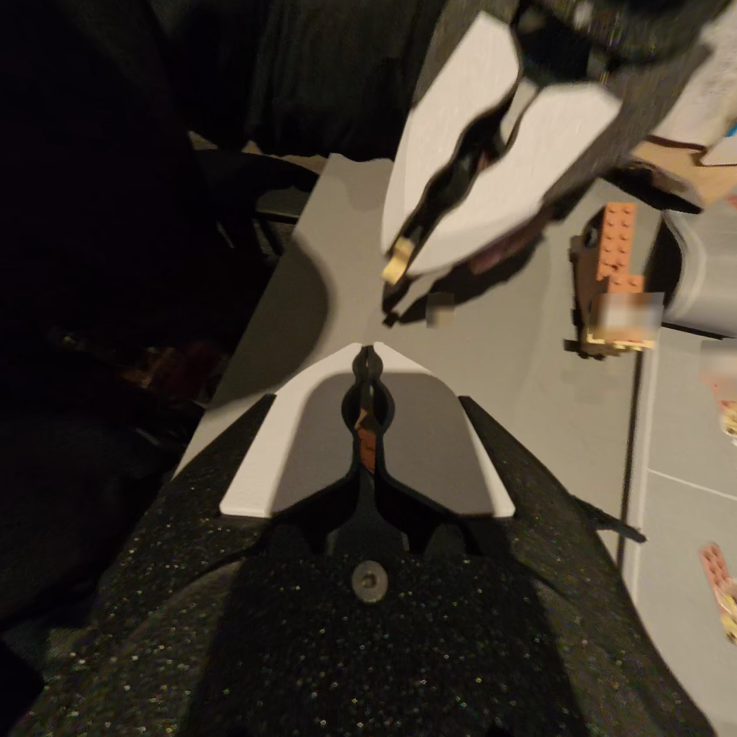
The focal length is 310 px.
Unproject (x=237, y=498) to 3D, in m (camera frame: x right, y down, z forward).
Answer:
(-0.028, 0.028, 0.066)

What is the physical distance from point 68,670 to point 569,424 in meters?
0.21

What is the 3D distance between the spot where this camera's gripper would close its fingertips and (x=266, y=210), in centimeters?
31.8

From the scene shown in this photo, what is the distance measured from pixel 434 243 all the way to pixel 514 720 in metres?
0.13

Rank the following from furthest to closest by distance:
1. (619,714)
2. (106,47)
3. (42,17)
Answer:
(106,47), (42,17), (619,714)

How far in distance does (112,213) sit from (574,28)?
0.790 feet

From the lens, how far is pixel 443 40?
12.0cm

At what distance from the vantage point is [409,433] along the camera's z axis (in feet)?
0.27

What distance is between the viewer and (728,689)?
13.2 cm

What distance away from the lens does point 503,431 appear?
0.276 ft

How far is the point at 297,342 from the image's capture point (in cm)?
21.9

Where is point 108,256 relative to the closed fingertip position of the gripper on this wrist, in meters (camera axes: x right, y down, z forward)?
(-0.158, -0.059, 0.044)

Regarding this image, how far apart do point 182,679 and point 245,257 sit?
0.37 m

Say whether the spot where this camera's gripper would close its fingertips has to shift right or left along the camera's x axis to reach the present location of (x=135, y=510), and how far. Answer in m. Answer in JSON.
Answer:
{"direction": "left", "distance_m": 0.183}

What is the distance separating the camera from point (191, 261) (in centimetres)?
24.9

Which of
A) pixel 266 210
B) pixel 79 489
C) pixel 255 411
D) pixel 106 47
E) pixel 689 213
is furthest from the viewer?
pixel 266 210

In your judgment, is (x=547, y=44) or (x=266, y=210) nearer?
(x=547, y=44)

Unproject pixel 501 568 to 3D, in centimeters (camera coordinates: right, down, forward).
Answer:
(2.2, 3.4, 5.2)

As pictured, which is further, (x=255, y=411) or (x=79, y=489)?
(x=79, y=489)

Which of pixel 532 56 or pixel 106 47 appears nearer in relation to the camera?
pixel 532 56

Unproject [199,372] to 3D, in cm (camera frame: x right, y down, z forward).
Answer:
(-14.6, 0.3, 26.8)

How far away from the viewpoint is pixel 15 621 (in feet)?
0.72

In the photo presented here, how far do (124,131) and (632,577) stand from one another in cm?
36.3

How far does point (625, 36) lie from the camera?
0.11m

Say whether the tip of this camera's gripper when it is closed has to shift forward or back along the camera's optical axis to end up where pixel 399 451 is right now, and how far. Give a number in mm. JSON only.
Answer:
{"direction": "back", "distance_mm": 67}

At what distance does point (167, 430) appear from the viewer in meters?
0.24

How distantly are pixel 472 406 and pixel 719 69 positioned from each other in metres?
0.31
